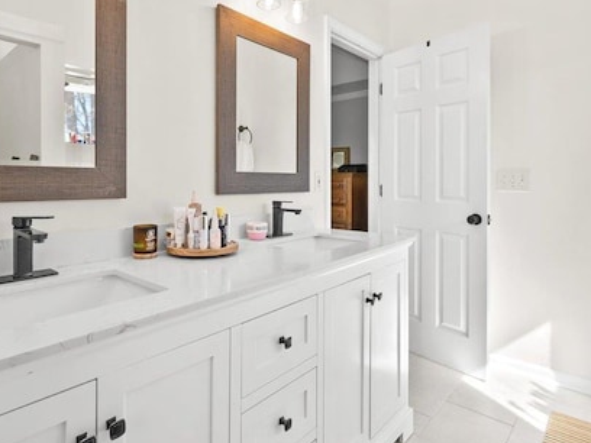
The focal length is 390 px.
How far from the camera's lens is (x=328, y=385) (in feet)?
4.29

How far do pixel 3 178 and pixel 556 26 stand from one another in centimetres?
274

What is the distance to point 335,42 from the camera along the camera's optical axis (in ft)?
7.77

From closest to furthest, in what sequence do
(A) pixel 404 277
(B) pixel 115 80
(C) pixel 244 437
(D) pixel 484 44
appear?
(C) pixel 244 437 → (B) pixel 115 80 → (A) pixel 404 277 → (D) pixel 484 44

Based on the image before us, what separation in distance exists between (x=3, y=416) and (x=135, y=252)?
712 mm

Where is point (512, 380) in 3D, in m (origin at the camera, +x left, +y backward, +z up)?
(-1.23, -2.42, -0.90)

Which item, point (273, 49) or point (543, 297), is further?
point (543, 297)

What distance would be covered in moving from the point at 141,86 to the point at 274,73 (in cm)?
74

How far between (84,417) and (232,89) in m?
1.30

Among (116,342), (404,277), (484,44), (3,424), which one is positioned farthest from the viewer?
(484,44)

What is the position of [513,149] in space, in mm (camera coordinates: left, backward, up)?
(-1290, -2412, 441)

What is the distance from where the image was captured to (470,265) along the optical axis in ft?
7.86

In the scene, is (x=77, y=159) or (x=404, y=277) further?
(x=404, y=277)

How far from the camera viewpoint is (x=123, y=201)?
127 cm

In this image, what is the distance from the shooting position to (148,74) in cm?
130

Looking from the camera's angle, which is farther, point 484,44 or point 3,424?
point 484,44

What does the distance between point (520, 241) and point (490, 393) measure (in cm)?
87

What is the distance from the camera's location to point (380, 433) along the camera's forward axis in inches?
64.2

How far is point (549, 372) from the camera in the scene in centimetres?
240

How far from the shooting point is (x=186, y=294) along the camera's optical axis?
87cm

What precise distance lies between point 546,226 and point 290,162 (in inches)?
60.3

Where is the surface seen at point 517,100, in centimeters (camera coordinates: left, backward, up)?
(-131, -237, 73)

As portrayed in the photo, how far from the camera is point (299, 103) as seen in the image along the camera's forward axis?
199 centimetres
